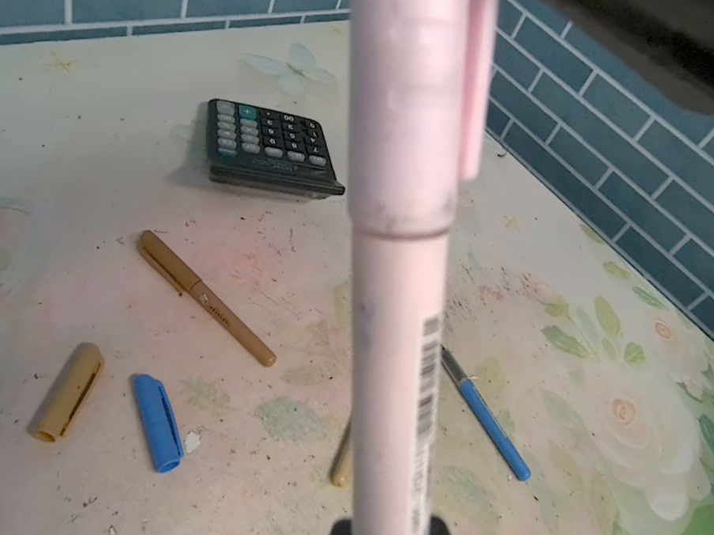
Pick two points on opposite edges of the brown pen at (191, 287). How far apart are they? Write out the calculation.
True size ≈ 13.6 cm
Edges: (140, 236), (270, 366)
Apparent size = √((270 − 140)² + (366 − 236)²) = 184 px
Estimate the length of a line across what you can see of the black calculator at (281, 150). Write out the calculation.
True size ≈ 11.6 cm
Edges: (207, 139), (330, 158)
Apparent size = √((330 − 207)² + (158 − 139)²) = 124 px
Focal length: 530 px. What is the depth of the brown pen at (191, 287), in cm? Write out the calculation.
Distance = focal length × true size ÷ apparent size = 530 × 13.6 ÷ 184 = 39.2 cm
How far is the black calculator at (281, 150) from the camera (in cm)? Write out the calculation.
Distance = focal length × true size ÷ apparent size = 530 × 11.6 ÷ 124 = 49.6 cm
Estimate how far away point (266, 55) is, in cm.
65.4
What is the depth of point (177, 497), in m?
0.314
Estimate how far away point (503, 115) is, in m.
0.813
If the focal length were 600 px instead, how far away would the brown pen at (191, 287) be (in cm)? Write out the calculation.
Distance = focal length × true size ÷ apparent size = 600 × 13.6 ÷ 184 = 44.3 cm
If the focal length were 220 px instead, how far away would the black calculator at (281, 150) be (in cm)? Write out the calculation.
Distance = focal length × true size ÷ apparent size = 220 × 11.6 ÷ 124 = 20.6 cm
